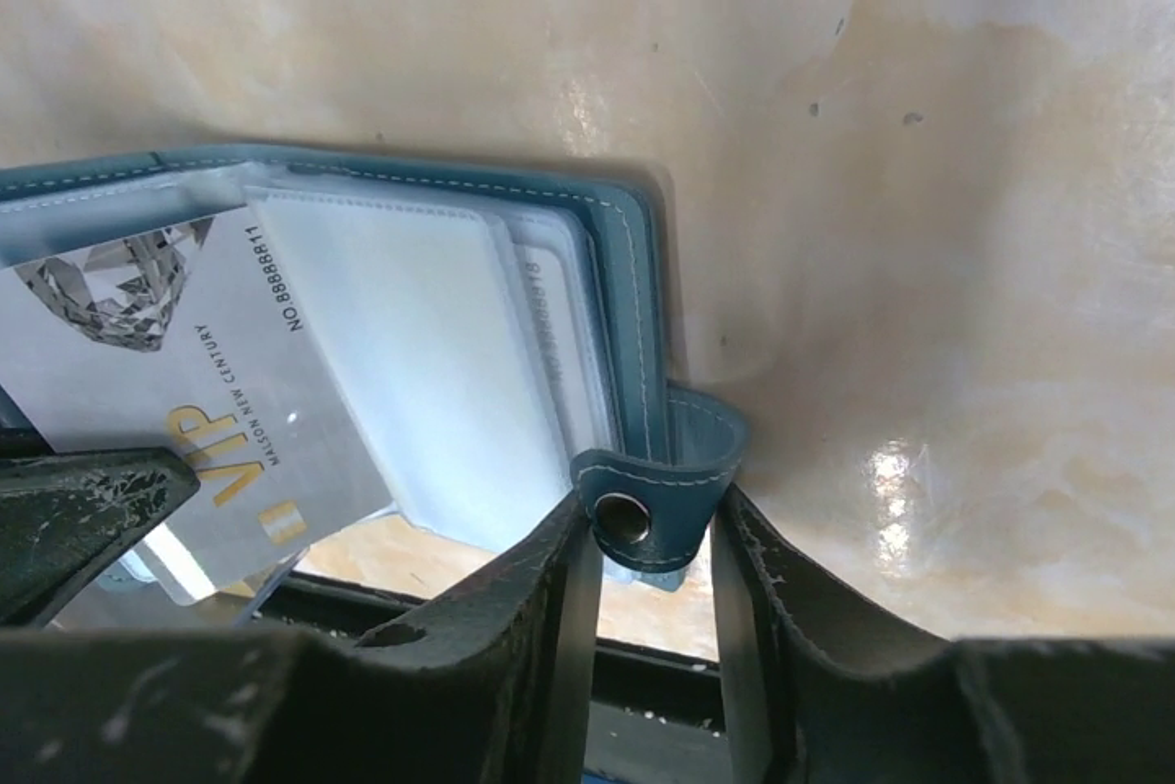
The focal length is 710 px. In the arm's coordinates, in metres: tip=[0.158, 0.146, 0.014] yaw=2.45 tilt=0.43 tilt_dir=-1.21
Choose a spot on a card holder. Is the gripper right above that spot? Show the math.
Card holder: pixel (678, 432)
Where the gripper would land: (657, 494)
Gap right in the image ≈ 0.005 m
Gap up in the image ≈ 0.018 m
Image right, in the arm's axes = (cos(yaw), sin(yaw)) = (cos(2.45), sin(2.45)) = (-0.770, 0.638)
Image up, in the arm's axes = (-sin(yaw), cos(yaw)) = (-0.638, -0.770)
Move = gap right × image right + gap up × image up = 0.005 × (-0.770, 0.638) + 0.018 × (-0.638, -0.770) = (-0.015, -0.011) m
Goal = tip + move = (0.158, 0.146) + (-0.015, -0.011) = (0.143, 0.135) m
Length of the move = √((-0.015)² + (-0.011)²) = 0.019 m
Lined up (within 0.02 m)? 0.019 < 0.02, so yes
